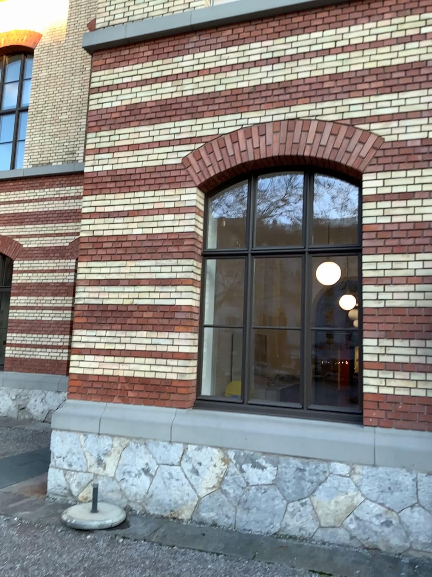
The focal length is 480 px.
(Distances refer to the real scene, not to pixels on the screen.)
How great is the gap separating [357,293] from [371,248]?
1.46 feet

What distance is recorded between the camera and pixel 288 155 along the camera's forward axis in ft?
15.9

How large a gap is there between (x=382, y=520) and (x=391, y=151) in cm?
329

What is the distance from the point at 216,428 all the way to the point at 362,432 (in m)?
1.36

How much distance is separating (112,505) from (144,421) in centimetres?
81

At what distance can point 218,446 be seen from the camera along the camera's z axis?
4.55 meters

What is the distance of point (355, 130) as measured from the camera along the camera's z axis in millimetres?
4664

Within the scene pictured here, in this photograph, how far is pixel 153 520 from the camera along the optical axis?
4301 millimetres

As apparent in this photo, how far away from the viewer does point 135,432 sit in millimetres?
4879

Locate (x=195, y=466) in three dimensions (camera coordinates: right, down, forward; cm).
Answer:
(-19, 177, 459)

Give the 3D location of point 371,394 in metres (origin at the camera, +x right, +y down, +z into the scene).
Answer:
(1.40, 1.00, 4.27)

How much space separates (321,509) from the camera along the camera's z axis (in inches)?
162

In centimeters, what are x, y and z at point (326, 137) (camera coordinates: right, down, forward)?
(111, -144, 474)

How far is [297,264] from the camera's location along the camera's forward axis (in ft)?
16.2

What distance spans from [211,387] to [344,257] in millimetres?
1910

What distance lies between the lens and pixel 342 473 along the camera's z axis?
416 cm

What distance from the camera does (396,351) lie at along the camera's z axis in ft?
13.9

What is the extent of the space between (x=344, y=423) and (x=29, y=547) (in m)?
2.79
